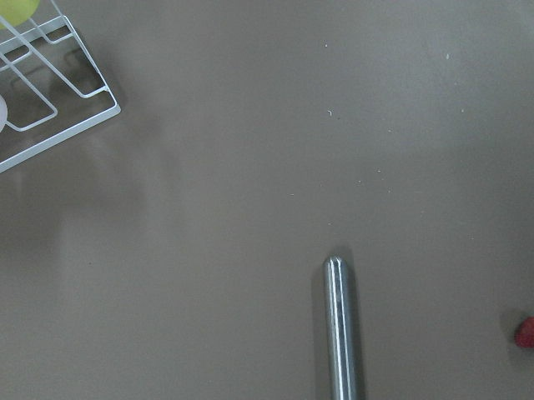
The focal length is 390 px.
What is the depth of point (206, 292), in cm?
37.6
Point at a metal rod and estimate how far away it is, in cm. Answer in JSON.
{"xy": [336, 270], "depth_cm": 37.6}
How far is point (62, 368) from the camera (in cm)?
35.1
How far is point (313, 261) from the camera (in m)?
0.390
